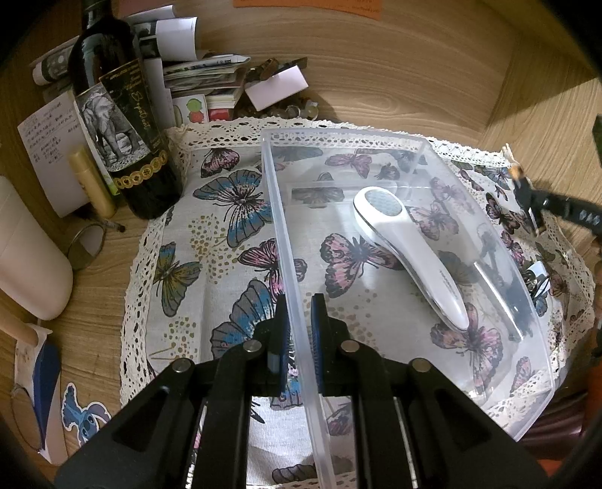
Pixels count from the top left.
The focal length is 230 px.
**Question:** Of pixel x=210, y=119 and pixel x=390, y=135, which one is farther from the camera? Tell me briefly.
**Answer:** Looks like pixel x=210, y=119.

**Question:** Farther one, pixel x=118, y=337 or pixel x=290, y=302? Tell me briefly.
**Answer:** Pixel x=118, y=337.

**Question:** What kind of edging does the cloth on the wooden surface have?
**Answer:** The cloth has a pale, lace-like border with small openings.

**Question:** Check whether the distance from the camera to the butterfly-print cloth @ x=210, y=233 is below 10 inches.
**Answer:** yes

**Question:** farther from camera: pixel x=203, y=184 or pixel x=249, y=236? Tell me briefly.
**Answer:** Pixel x=203, y=184 is more distant.

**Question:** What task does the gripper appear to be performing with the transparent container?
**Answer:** Gripping or moving the container

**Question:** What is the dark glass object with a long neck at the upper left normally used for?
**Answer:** Holding a beverage, such as wine

